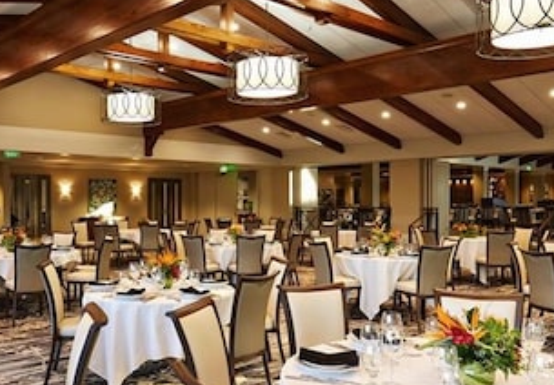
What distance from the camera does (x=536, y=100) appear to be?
12.1 metres

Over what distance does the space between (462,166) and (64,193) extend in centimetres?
1310

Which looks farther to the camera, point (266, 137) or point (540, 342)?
point (266, 137)

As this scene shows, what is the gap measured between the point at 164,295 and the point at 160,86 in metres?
8.14

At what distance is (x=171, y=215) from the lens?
62.9ft

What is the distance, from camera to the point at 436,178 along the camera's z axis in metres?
15.8

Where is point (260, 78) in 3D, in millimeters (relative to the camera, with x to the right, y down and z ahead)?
(-175, -1032, 5876)

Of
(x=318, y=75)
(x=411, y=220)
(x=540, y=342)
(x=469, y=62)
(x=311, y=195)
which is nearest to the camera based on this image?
(x=540, y=342)

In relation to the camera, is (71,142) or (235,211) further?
(235,211)

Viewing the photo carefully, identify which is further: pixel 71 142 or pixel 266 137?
pixel 266 137

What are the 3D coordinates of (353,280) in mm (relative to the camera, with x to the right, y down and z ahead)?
(895, 1084, 7702)

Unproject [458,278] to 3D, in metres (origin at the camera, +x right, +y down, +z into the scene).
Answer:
(3.02, 1.49, 11.02)

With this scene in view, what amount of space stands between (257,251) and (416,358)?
17.9 feet

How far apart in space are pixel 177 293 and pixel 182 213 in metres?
14.8

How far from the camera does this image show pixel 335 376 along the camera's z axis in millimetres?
2480

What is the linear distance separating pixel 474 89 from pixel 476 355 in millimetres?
9943

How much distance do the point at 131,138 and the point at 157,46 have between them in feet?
10.8

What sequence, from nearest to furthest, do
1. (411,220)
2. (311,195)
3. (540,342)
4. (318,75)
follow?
(540,342), (318,75), (411,220), (311,195)

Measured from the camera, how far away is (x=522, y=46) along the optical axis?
4.67 m

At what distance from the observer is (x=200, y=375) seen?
2.68 m

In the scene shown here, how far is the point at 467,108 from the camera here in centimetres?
1271

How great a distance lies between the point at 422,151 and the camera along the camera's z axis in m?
14.8

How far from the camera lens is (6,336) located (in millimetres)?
6264
